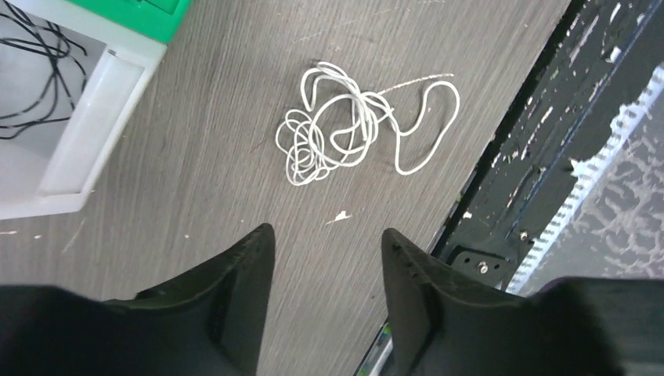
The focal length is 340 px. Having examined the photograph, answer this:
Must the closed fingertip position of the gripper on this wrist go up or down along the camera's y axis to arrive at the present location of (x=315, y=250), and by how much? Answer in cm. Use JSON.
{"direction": "down", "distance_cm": 3.6}

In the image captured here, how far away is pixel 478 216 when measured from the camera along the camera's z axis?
0.33 metres

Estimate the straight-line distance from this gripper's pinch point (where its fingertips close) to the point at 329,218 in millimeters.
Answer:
144

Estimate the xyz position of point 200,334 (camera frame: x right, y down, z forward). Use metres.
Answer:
(-0.025, 0.027, 0.063)

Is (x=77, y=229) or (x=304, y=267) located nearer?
(x=77, y=229)

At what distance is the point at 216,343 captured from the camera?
7.2 centimetres

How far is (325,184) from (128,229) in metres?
0.16

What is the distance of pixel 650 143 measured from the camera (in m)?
0.33

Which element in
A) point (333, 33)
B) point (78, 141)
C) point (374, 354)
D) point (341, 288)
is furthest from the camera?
point (374, 354)

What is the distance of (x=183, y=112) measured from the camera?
23.0 cm

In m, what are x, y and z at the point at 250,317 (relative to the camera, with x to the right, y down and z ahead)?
(-0.024, 0.038, 0.102)

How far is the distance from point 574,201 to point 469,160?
0.14 meters

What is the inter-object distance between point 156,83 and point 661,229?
53.9 centimetres

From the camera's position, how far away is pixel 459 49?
25.1 cm

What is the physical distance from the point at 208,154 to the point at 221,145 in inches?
0.48

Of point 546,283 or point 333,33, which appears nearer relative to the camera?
point 333,33

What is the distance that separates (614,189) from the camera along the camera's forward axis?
0.35 meters

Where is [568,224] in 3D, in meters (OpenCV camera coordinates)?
(0.251, 0.036, 0.355)

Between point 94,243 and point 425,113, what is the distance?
27.6 cm

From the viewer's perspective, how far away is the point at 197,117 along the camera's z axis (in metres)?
0.23

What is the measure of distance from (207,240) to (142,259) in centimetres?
5.4

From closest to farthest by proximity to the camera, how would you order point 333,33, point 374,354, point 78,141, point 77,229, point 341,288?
1. point 78,141
2. point 333,33
3. point 77,229
4. point 341,288
5. point 374,354

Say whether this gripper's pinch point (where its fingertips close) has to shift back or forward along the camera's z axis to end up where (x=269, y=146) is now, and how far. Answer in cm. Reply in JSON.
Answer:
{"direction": "forward", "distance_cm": 10.4}

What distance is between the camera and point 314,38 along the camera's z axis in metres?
0.23

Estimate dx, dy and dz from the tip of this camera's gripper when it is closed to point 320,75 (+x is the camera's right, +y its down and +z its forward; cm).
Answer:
(-0.5, -9.7, 8.4)

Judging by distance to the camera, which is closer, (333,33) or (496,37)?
(333,33)

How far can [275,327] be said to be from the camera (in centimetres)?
33.6
